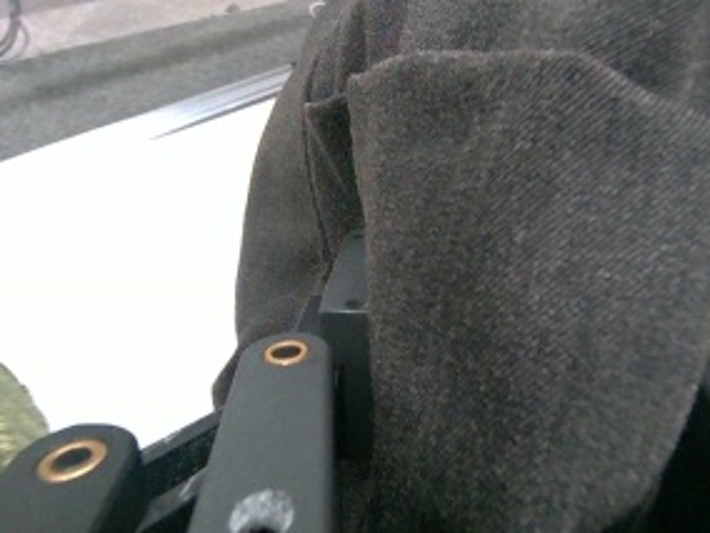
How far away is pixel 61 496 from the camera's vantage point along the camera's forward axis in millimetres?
59

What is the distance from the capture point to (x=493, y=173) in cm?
6.1

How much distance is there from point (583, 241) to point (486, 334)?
15mm

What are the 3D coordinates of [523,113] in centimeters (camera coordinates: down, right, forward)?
(-1.7, 1.9, 6.0)

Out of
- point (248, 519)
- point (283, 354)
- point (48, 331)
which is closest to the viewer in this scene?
point (248, 519)

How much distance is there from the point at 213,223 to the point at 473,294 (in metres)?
0.402

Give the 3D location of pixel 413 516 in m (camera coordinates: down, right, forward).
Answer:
(0.032, 0.008, 0.069)

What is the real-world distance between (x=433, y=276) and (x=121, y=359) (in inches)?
13.93

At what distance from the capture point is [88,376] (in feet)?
1.201

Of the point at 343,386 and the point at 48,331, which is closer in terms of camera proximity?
the point at 343,386

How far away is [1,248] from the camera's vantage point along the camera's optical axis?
41.1cm

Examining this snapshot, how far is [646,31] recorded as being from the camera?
0.196 feet

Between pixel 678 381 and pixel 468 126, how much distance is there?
3.8cm

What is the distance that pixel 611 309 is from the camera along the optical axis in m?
0.057

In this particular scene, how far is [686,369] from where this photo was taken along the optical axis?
57 millimetres

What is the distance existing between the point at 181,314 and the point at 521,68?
1.213ft

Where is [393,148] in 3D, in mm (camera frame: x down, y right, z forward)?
(-15, 5, 71)

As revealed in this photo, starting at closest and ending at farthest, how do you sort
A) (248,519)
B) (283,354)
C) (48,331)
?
1. (248,519)
2. (283,354)
3. (48,331)

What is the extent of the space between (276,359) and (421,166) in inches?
1.31

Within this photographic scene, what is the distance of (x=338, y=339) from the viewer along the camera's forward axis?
0.082m

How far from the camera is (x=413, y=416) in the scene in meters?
0.069

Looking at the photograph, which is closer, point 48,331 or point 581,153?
point 581,153

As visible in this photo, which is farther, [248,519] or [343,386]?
[343,386]
